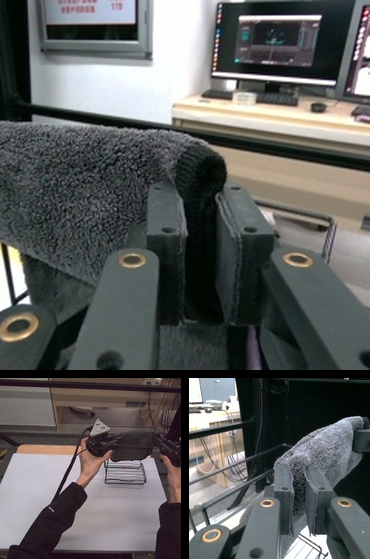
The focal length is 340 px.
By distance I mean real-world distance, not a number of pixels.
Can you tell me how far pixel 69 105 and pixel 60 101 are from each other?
6.5 cm

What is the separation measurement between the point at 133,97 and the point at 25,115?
1.731ft

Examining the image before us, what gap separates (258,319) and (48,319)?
1.84 inches

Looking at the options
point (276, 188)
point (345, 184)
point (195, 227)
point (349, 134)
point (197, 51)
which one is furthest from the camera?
point (197, 51)

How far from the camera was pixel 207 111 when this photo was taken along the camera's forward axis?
4.583 ft

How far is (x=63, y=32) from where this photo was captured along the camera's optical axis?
1.56 meters

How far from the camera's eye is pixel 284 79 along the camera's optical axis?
1642 mm

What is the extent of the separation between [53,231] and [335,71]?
1662 millimetres

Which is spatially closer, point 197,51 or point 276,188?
point 276,188

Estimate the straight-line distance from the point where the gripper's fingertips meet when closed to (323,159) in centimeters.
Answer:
94.1

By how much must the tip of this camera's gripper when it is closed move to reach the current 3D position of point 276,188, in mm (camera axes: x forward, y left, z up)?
(1317, -378, -10)

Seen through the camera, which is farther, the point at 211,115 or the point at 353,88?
the point at 353,88

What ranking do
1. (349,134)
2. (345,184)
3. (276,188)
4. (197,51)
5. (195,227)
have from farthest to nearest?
(197,51) → (276,188) → (345,184) → (349,134) → (195,227)

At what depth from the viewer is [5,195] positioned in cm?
14.6

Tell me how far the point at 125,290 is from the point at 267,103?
1552mm

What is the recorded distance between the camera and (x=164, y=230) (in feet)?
0.24

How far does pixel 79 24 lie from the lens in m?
1.51

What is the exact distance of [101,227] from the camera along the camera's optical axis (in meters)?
0.10

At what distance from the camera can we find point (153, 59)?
1.43 m

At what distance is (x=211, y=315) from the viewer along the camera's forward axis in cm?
9.4

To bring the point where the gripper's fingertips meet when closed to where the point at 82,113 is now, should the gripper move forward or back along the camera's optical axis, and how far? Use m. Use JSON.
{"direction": "forward", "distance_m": 1.226}

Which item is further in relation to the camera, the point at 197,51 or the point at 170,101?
the point at 197,51

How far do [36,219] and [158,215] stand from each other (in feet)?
0.27

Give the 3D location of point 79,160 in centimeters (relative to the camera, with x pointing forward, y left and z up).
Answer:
(11.2, 3.6, 0.8)

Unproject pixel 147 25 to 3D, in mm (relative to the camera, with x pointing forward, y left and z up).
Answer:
(1377, 159, 662)

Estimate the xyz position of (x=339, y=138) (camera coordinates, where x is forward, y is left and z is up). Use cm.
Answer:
(120.6, -53.9, 16.5)

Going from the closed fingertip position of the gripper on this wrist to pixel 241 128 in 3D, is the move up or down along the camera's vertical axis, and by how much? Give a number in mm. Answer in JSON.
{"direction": "up", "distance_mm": 230}
